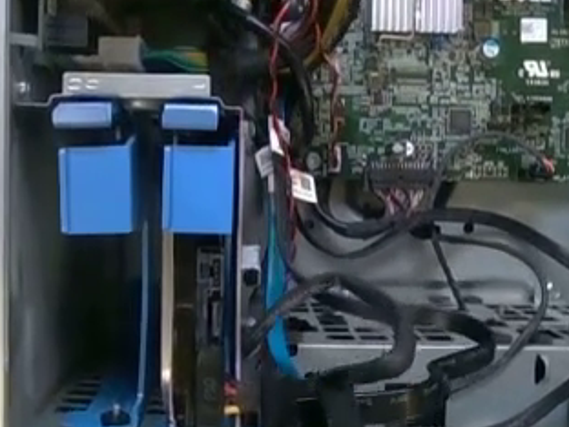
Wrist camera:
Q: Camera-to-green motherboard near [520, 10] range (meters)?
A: 0.355 meters
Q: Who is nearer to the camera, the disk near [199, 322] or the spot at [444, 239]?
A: The disk near [199, 322]
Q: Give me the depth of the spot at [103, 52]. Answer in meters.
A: 0.255 meters
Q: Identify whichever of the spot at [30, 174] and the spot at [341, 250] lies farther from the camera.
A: The spot at [341, 250]
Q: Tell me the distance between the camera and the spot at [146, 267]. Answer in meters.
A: 0.249 meters
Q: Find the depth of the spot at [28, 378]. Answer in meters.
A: 0.239 meters
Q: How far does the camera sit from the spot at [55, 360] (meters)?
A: 0.270 meters
